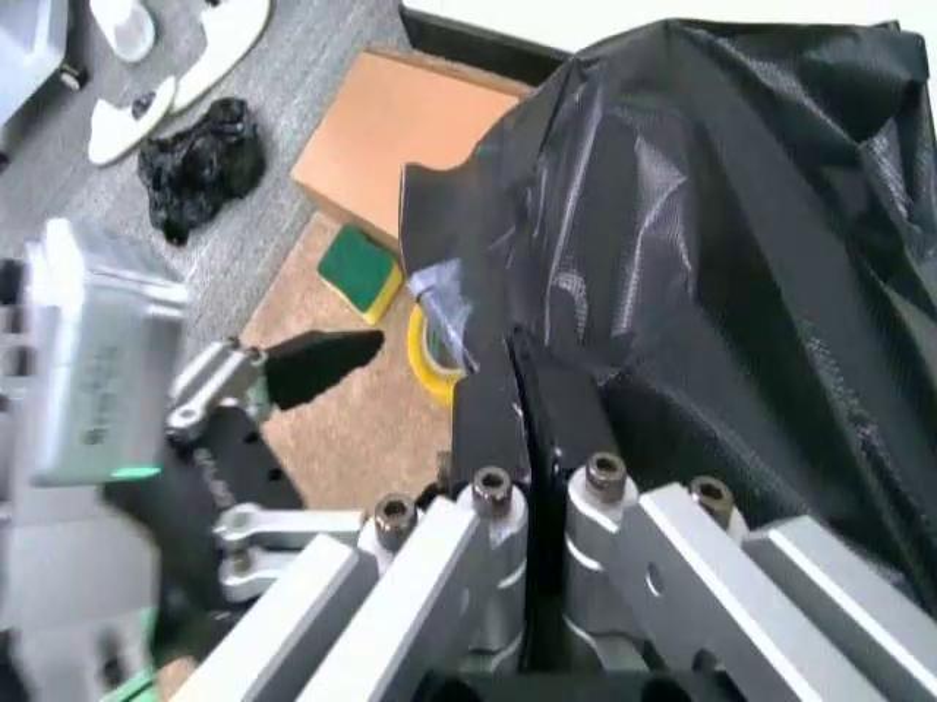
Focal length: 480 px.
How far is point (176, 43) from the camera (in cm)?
105.8
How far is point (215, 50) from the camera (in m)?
0.955
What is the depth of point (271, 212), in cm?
75.9
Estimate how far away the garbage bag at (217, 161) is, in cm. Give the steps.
Physical span ≈ 20.9 cm
Edge pixels: (150, 200), (259, 138)
Span in pixels = √((259 - 150)² + (200 - 138)²) = 125 px
Distance = focal length × physical span / span in pixels = 480 × 20.9 / 125 = 80.3 cm
